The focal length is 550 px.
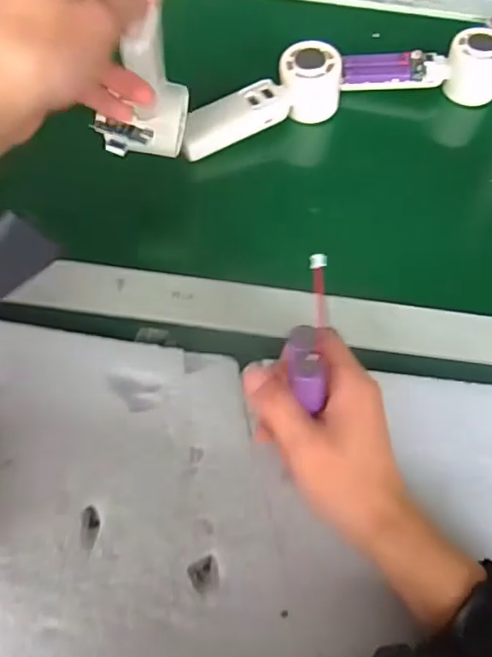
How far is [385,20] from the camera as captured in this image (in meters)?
0.575

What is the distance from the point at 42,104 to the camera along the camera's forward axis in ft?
0.792

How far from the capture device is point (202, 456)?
0.369 metres

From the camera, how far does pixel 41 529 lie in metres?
0.353

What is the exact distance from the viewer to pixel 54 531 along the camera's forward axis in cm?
35.2

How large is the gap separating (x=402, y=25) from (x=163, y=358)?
1.485 feet

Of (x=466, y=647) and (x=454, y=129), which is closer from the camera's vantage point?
(x=466, y=647)

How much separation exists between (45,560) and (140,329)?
157 mm

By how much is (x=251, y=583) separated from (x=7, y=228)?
237mm

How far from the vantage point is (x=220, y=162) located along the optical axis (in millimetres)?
525

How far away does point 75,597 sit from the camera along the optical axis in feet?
1.104

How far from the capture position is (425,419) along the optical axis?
0.382m

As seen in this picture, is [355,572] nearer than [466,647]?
No

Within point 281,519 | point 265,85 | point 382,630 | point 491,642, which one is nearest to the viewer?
point 491,642

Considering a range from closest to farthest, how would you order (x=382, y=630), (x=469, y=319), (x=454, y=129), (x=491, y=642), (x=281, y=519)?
(x=491, y=642) → (x=382, y=630) → (x=281, y=519) → (x=469, y=319) → (x=454, y=129)

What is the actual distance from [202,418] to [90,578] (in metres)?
0.109

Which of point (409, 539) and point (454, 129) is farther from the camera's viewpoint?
point (454, 129)

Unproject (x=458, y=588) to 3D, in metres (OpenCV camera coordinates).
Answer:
(0.107, 0.129, 0.286)

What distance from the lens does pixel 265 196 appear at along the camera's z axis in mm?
585

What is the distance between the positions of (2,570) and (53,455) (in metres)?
0.066

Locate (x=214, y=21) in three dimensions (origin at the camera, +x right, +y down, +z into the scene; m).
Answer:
(-0.038, -0.376, 0.647)

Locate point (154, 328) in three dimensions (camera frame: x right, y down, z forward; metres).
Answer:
(-0.068, -0.001, 0.423)

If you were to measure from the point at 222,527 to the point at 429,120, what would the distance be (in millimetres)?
450
